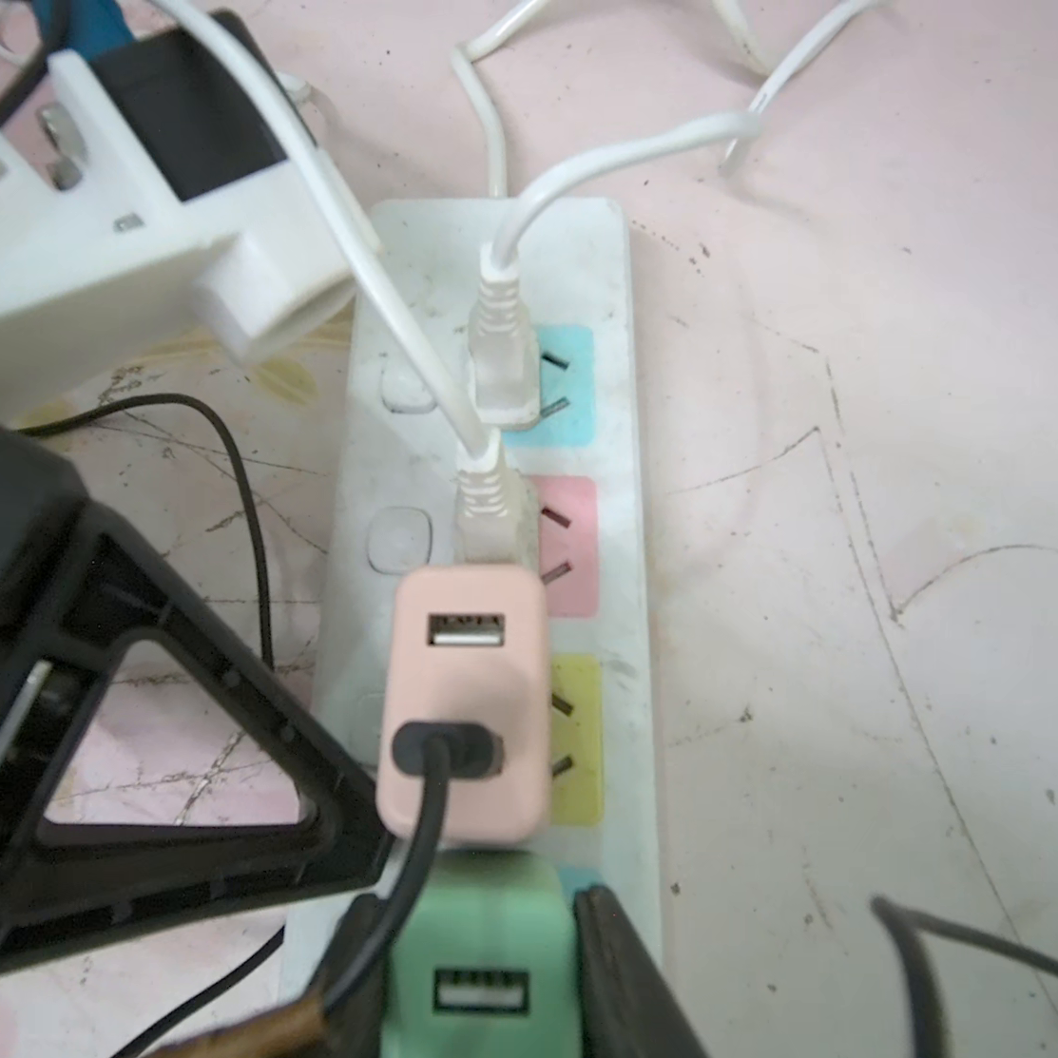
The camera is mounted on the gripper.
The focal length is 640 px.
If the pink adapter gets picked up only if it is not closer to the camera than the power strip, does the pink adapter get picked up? no
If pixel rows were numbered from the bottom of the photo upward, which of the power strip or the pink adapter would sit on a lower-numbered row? the pink adapter
